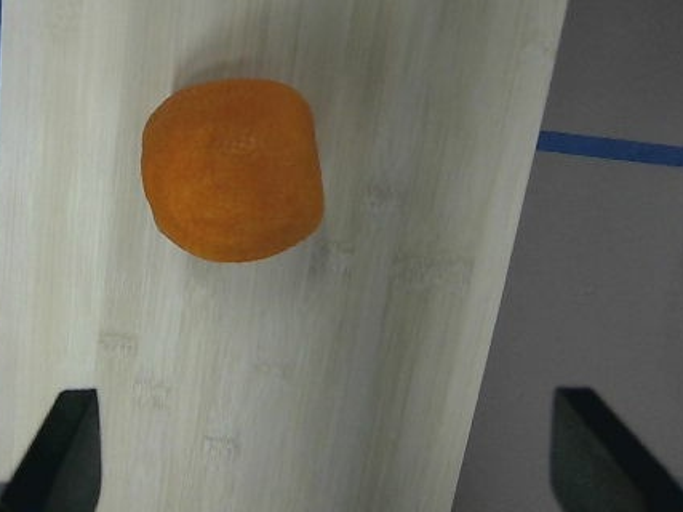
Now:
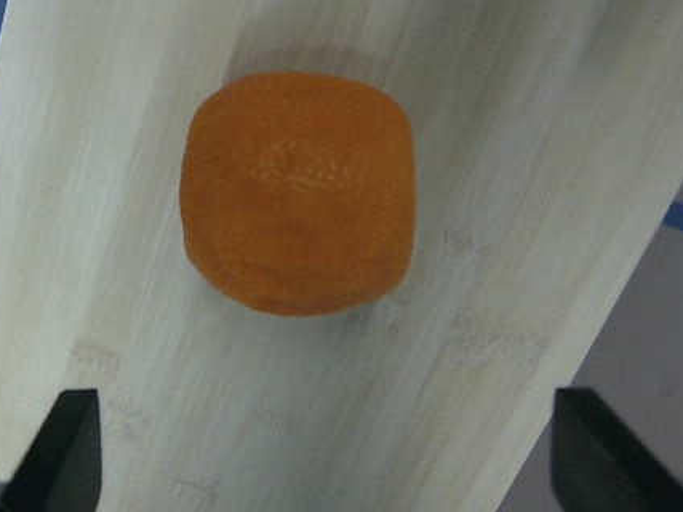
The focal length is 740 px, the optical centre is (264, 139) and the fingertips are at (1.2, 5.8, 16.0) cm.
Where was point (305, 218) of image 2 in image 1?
[229, 176]
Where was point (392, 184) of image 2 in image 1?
[288, 143]
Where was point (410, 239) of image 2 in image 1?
[316, 182]
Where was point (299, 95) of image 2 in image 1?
[215, 94]
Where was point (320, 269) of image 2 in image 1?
[249, 213]
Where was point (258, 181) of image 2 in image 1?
[191, 158]
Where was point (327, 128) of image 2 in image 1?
[235, 112]
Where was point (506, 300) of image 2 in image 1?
[430, 233]
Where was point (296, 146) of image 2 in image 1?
[214, 128]
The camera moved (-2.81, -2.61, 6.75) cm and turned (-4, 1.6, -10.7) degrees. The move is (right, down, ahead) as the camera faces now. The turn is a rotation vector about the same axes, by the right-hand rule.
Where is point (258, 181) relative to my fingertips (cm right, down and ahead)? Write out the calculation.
Same point in image 1: (191, 158)
Lens distortion: small
Corrected for the turn = (191, 158) rotated by (4, -1.6, 10.7) degrees = (173, 91)
Shift in y = 91 − 181 = -90 px
Pixels from centre = 91 − 139 = -48 px
Depth = (focal length × move down − pixels from centre × move ahead) ÷ shift = (740 × (-2.61) − (-48) × 6.75) ÷ (-90) = (-1931.4 − (-324)) ÷ (-90) = -1607.4 ÷ (-90) = 17.9 cm
Right of the camera = (x − centre x) × depth ÷ focal length = (258 − 264) × 17.9 ÷ 740 = -0.1 cm
Down from the camera = (y − centre y) × depth ÷ focal length = (181 − 139) × 17.9 ÷ 740 = 1.0 cm
From the fingertips = (right, down, depth) − fingertips = (-0.1, 1.0, 17.9) − (1.2, 5.8, 16.0) = (-1.3, -4.8, 1.9) cm
Is that point where the fingertips would close? no
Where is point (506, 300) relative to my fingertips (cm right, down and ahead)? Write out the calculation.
Same point in image 1: (430, 233)
Lens distortion: small
Corrected for the turn = (430, 233) rotated by (4, -1.6, 10.7) degrees = (392, 208)
Shift in x = 392 − 506 = -114 px
Pixels from centre = 392 − 264 = 128 px
Depth = (focal length × move right − pixels from centre × move ahead) ÷ shift = (740 × (-2.81) − 128 × 6.75) ÷ (-114) = (-2079.4 − 864) ÷ (-114) = -2943.4 ÷ (-114) = 25.8 cm
Right of the camera = (x − centre x) × depth ÷ focal length = (506 − 264) × 25.8 ÷ 740 = 8.4 cm
Down from the camera = (y − centre y) × depth ÷ focal length = (300 − 139) × 25.8 ÷ 740 = 5.6 cm
From the fingertips = (right, down, depth) − fingertips = (8.4, 5.6, 25.8) − (1.2, 5.8, 16.0) = (7.2, -0.2, 9.8) cm
Is that point where the fingertips would close? no
